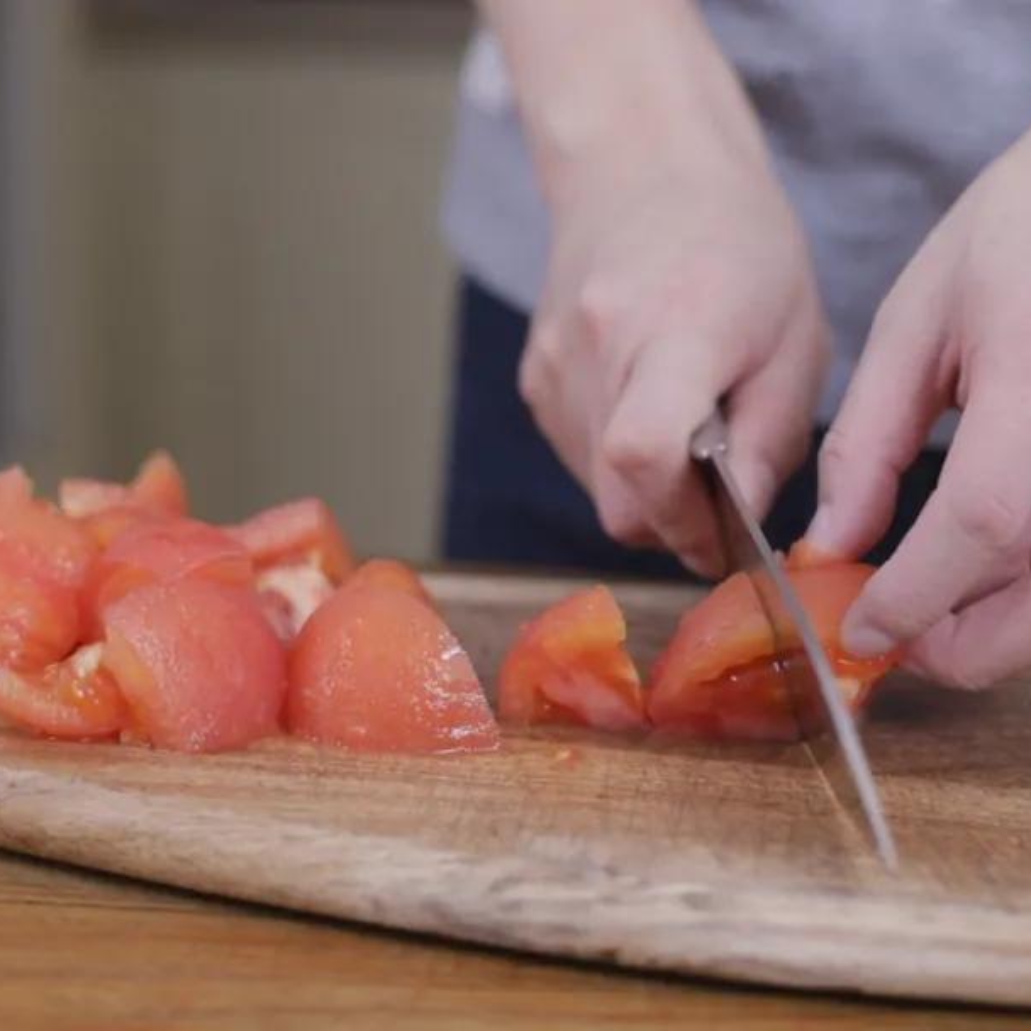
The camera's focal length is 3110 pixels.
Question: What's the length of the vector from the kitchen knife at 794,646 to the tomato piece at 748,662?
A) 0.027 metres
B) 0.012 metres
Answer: A

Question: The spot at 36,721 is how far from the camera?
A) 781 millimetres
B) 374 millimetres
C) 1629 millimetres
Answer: A

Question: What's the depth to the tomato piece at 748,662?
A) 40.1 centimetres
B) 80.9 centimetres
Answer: B

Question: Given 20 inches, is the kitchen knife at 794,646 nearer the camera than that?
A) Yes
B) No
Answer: B

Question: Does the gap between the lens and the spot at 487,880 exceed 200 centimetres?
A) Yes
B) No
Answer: B

